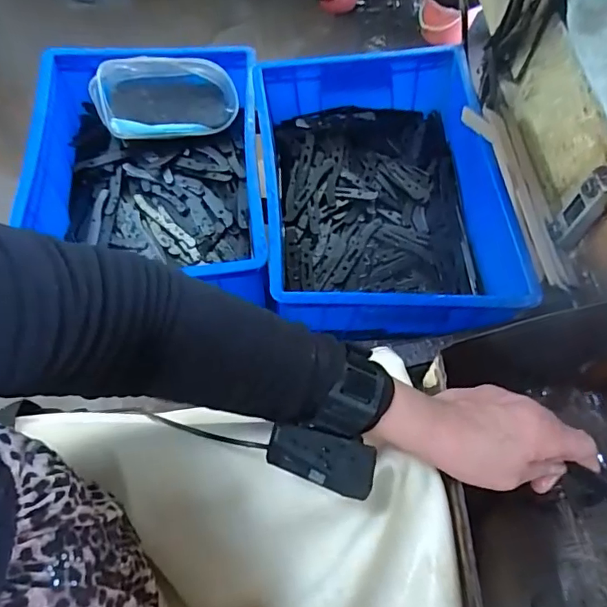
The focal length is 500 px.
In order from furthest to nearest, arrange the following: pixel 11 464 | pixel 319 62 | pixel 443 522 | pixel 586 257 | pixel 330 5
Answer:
pixel 330 5
pixel 319 62
pixel 586 257
pixel 443 522
pixel 11 464

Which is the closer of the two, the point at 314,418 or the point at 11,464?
the point at 11,464

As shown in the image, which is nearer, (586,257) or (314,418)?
(314,418)

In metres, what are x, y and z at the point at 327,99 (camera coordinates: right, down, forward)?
(0.037, -0.317, 0.785)

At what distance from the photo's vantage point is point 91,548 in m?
0.244

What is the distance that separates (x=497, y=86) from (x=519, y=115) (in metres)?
0.068

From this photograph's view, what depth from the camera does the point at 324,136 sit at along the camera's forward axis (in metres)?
0.783

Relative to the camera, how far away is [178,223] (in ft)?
2.397

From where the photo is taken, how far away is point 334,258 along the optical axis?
0.690 meters

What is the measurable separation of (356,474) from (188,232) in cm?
49.3

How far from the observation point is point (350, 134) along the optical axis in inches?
31.03

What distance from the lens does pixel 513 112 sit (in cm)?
69.1

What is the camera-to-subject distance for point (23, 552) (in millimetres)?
208

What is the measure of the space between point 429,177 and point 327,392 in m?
0.508

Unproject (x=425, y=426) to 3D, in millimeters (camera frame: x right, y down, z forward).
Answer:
(84, 85, 348)

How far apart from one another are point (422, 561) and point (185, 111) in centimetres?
65.6

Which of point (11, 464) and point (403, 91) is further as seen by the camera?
point (403, 91)

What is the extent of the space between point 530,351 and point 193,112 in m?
0.566

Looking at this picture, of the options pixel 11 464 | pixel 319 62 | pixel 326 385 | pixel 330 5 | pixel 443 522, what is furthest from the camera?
pixel 330 5

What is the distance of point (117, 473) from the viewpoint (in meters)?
0.364

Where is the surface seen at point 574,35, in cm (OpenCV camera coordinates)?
(28.2, -27.9, 52.5)

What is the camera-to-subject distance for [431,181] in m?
0.746

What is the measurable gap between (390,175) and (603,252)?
1.017 ft
